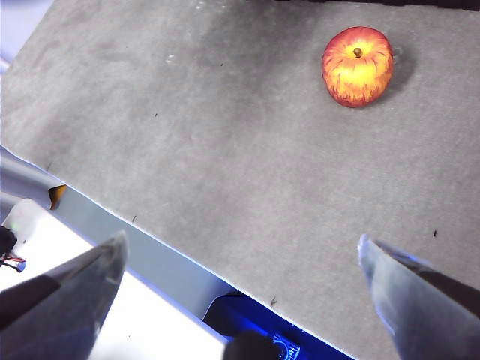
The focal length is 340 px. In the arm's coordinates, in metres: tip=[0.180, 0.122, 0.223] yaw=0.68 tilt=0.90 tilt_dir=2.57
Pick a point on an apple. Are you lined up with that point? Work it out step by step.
Apple: pixel (358, 67)
Where the gripper would land, going straight down: (329, 305)
Error right in the picture ≈ 0.059 m
Error up in the picture ≈ 0.204 m
Picture right, in the arm's axes = (cos(yaw), sin(yaw)) = (cos(0.68), sin(0.68)) = (0.778, 0.629)
Picture up, in the arm's axes = (-sin(yaw), cos(yaw)) = (-0.629, 0.778)
Move = error right × picture right + error up × picture up = 0.059 × (0.778, 0.629) + 0.204 × (-0.629, 0.778) = (-0.082, 0.196) m
Target = tip + move = (0.180, 0.122) + (-0.082, 0.196) = (0.098, 0.318) m
Length of the move = √((-0.082)² + 0.196²) = 0.212 m
Lined up (within 0.02 m)? 0.212 ≥ 0.02, so no
